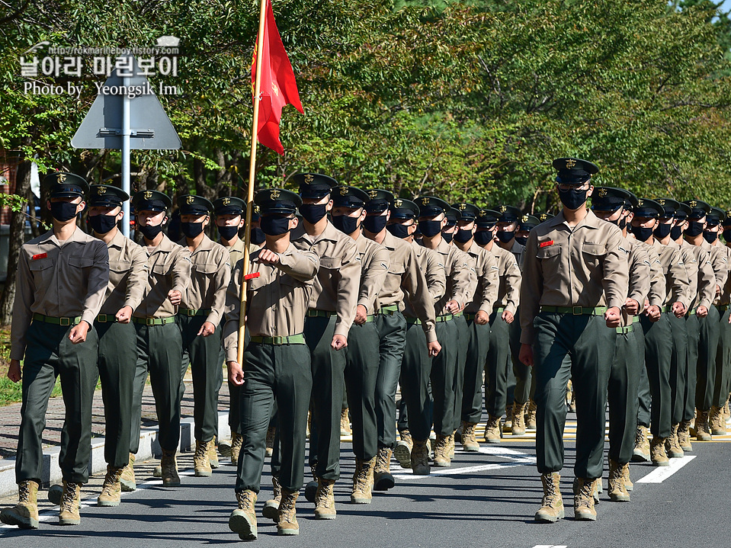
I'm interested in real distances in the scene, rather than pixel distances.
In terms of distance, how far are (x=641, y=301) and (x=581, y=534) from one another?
2114 millimetres

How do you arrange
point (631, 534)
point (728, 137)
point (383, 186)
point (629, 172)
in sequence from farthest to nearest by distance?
1. point (728, 137)
2. point (629, 172)
3. point (383, 186)
4. point (631, 534)

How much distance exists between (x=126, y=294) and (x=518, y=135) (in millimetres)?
39386

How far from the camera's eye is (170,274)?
18791 mm

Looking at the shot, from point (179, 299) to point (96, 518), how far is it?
287 centimetres

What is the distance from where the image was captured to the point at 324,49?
3091 centimetres

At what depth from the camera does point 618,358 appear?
16.4 meters

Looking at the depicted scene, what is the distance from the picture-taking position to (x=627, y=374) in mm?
16443

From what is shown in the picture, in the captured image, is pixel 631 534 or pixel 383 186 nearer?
pixel 631 534

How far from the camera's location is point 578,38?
55346 mm

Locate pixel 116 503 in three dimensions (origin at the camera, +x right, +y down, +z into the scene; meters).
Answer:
(-1.80, 1.66, 16.73)

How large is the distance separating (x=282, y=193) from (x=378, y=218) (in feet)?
11.4

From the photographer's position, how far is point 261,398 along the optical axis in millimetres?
14543

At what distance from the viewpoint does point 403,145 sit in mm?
39466

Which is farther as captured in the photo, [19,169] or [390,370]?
[19,169]

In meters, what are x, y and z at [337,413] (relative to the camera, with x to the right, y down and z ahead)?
(-0.19, 0.94, 15.52)

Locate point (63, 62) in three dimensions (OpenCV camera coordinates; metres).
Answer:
(-3.53, -2.47, 27.04)

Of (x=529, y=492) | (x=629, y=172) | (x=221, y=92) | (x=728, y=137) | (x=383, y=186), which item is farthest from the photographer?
(x=728, y=137)

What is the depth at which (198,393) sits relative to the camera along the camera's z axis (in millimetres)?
19915

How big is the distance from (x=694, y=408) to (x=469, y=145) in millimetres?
25691

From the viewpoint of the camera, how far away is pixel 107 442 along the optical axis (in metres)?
16.8

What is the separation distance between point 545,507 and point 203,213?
5.40 meters

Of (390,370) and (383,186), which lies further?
(383,186)
